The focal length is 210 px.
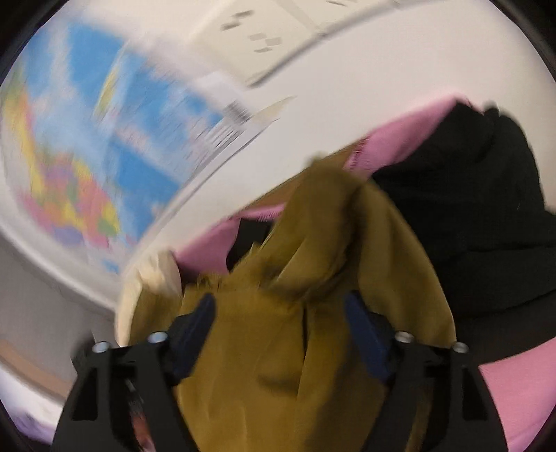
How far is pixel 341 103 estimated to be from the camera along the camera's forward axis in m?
0.191

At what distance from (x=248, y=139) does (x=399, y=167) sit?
175mm

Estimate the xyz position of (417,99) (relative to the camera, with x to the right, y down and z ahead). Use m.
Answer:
(0.157, -0.154, 0.165)

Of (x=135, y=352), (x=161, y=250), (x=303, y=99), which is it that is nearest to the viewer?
(x=135, y=352)

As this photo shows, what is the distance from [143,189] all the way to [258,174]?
0.204 metres

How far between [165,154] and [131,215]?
0.189 meters

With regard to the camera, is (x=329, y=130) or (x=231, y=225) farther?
(x=231, y=225)

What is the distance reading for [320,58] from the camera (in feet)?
0.505

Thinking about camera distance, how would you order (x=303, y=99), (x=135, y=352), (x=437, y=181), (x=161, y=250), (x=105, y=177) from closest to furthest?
1. (x=135, y=352)
2. (x=437, y=181)
3. (x=303, y=99)
4. (x=105, y=177)
5. (x=161, y=250)

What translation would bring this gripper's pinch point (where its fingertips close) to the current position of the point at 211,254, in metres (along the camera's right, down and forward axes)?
(-0.129, -0.003, 0.273)

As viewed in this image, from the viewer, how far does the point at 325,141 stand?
232 millimetres

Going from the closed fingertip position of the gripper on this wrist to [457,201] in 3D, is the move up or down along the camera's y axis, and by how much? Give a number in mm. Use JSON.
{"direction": "up", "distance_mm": 67}

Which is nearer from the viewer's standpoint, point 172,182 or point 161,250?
point 172,182

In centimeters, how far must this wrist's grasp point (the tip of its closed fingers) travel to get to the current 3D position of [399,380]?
8.8

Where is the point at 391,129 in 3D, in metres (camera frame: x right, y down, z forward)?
(0.127, -0.121, 0.195)

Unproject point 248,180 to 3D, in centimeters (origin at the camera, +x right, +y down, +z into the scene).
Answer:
(-4.0, -7.8, 28.9)

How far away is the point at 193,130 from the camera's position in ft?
0.750

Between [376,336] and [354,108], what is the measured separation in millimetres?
221

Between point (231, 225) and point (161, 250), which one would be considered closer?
point (231, 225)

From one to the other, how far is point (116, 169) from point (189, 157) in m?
0.148

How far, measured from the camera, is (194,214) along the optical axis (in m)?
0.350

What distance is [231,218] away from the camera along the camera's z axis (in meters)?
0.347

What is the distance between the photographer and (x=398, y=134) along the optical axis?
0.190 m

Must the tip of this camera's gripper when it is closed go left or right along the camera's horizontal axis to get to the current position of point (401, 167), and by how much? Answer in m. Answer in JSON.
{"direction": "right", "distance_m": 0.124}

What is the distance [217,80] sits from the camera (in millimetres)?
178

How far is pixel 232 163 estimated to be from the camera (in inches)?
10.54

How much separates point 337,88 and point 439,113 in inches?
4.74
